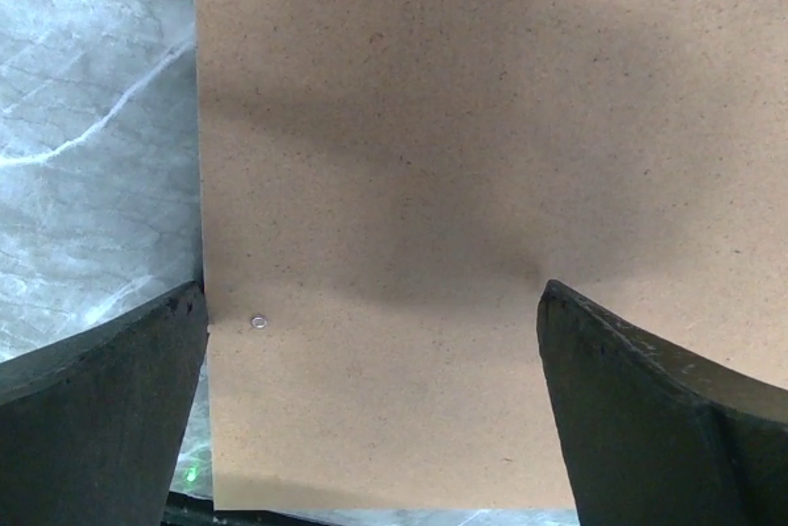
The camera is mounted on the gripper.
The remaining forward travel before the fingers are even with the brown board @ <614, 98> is 1.6 cm.
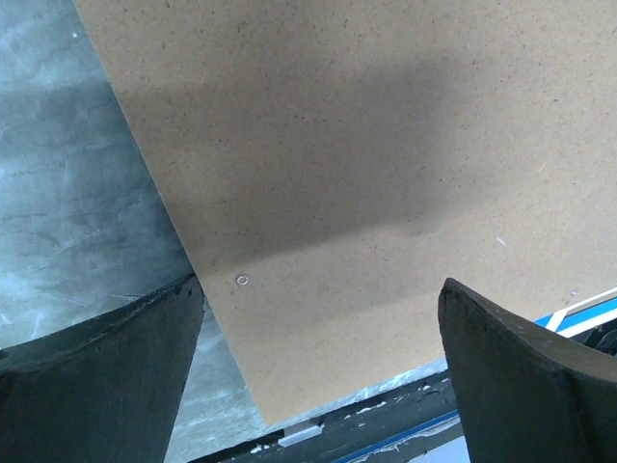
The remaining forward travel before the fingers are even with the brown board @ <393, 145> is 2.9 cm.
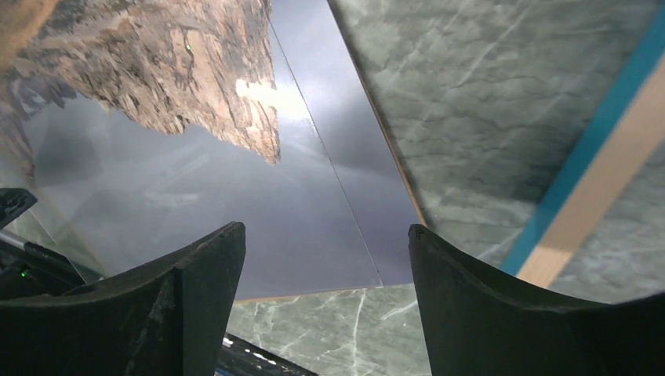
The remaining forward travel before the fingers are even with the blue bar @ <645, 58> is 3.0 cm.
